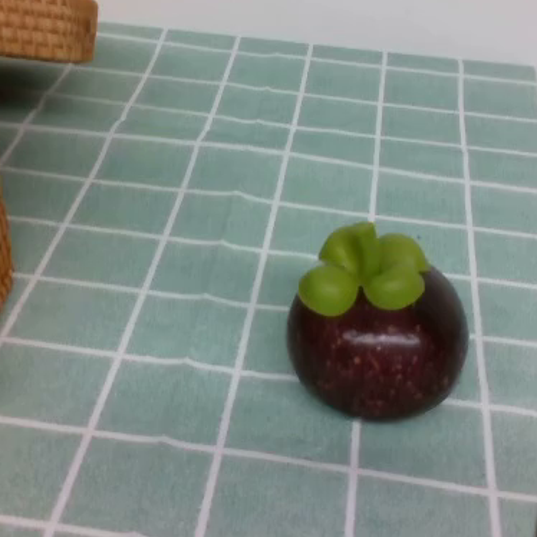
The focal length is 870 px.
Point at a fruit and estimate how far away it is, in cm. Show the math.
Location: (376, 330)
Edge pixels: (348, 412), (412, 240)
Apparent size = √((412 − 348)² + (412 − 240)²) = 184 px
Real size ≈ 6.6 cm
Depth = focal length × real size / apparent size = 870 × 6.6 / 184 = 31.2 cm
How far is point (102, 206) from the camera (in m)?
0.423
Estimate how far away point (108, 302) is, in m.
0.369
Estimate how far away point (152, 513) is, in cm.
28.9
